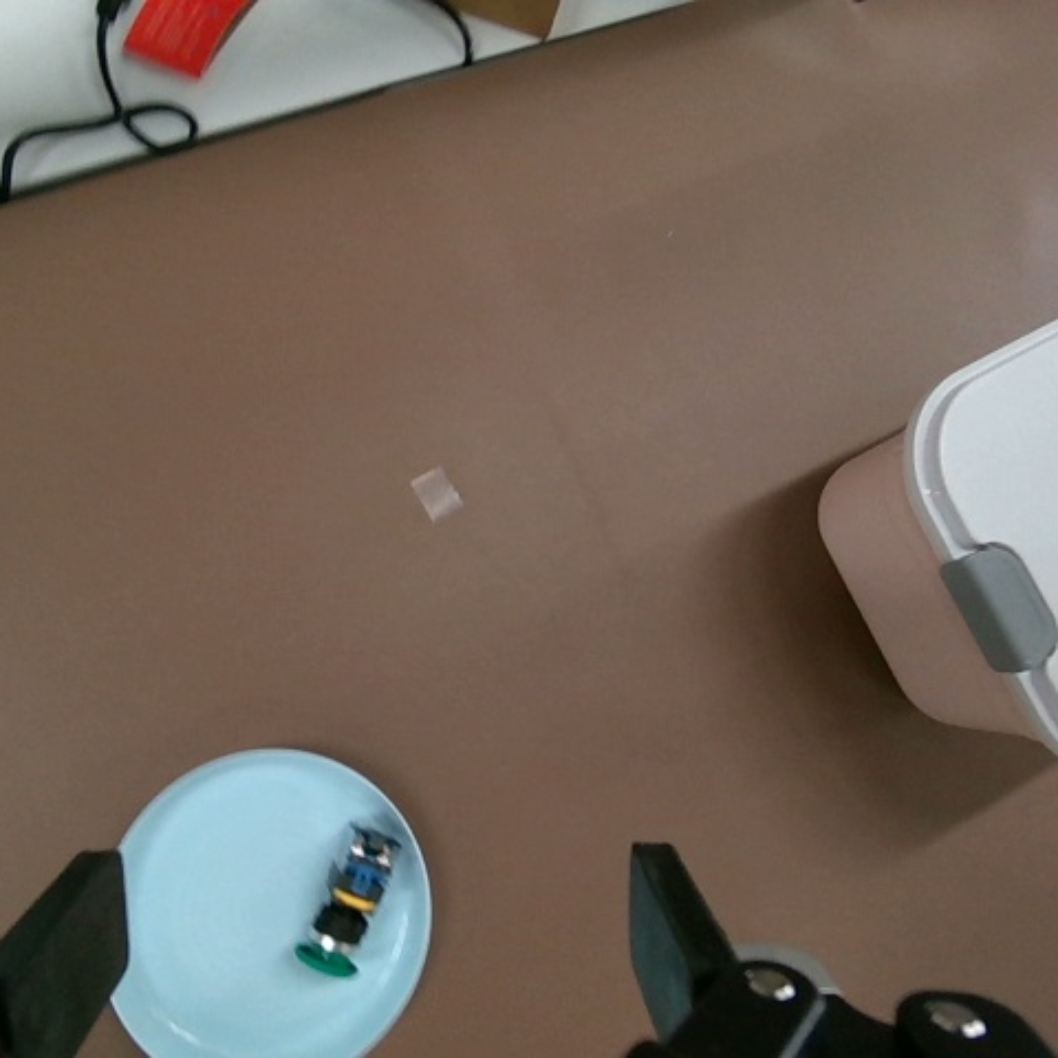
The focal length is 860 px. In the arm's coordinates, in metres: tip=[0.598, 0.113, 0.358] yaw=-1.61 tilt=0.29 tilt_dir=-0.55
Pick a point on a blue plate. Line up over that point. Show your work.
Blue plate: at (219, 880)
Where the gripper would land: (337, 741)
Error right in the image: about -0.068 m
Error up in the image: about -0.077 m
Image right, in the arm's axes = (cos(yaw), sin(yaw)) = (cos(-1.61), sin(-1.61)) = (-0.039, -0.999)
Image up, in the arm's axes = (-sin(yaw), cos(yaw)) = (0.999, -0.039)
Move = error right * image right + error up * image up = -0.068 * (-0.039, -0.999) + (-0.077) * (0.999, -0.039) = (-0.074, 0.071) m
Goal = tip + move = (0.598, 0.113) + (-0.074, 0.071) = (0.524, 0.184) m
Length of the move = sqrt((-0.074)^2 + 0.071^2) = 0.103 m
Lined up before moving (within 0.02 m)? 0.103 >= 0.02, so no
